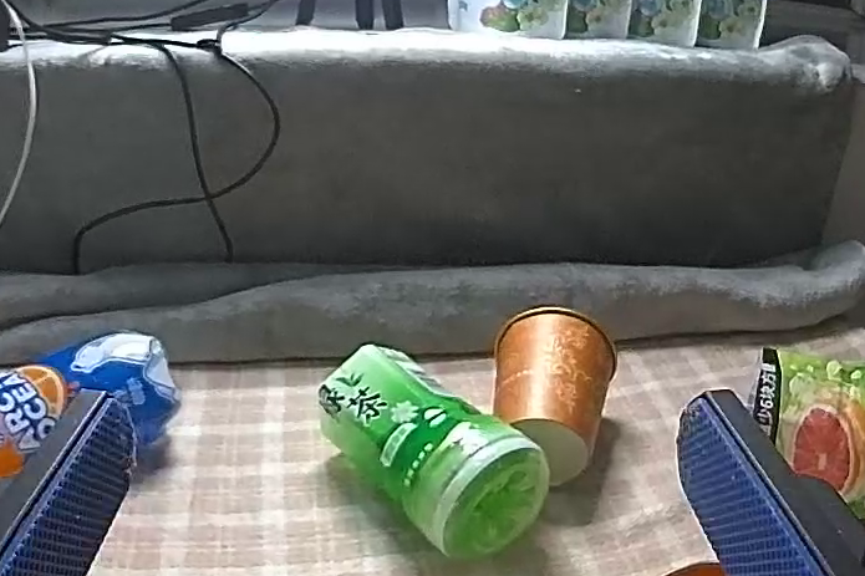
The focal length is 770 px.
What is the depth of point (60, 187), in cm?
47.1
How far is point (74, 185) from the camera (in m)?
0.472
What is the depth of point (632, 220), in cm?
54.5
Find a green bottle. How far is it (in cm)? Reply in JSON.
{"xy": [452, 464], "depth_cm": 30.7}
